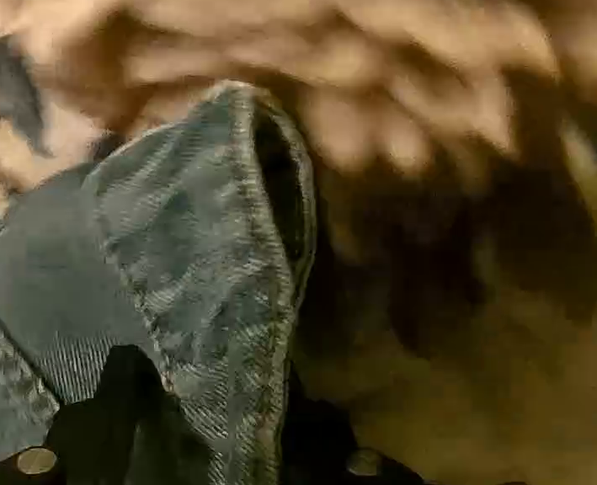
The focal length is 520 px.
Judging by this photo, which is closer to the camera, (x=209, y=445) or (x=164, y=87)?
(x=209, y=445)

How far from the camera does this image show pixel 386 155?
0.115m

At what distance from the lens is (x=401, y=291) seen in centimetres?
11.7

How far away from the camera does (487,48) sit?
3.89 inches

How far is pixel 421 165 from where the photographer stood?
111 mm

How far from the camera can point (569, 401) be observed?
98 millimetres

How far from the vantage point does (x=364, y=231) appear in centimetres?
12.0

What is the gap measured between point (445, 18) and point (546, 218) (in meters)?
0.046

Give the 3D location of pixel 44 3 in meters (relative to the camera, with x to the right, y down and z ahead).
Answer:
(-0.095, -0.094, 0.169)

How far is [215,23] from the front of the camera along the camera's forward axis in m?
0.131

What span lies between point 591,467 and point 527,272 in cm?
4.7

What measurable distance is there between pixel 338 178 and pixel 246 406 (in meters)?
0.056

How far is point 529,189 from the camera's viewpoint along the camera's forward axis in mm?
100

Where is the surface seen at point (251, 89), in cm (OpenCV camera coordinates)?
(-1.0, -3.6, 11.8)

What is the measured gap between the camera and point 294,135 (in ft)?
0.394

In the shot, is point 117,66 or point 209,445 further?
point 117,66

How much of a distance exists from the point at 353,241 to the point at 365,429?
0.156 ft

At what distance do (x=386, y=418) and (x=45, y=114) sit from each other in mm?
154

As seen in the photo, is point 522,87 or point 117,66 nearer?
point 522,87

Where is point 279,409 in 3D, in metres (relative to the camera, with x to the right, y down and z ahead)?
(-0.003, 0.033, 0.101)
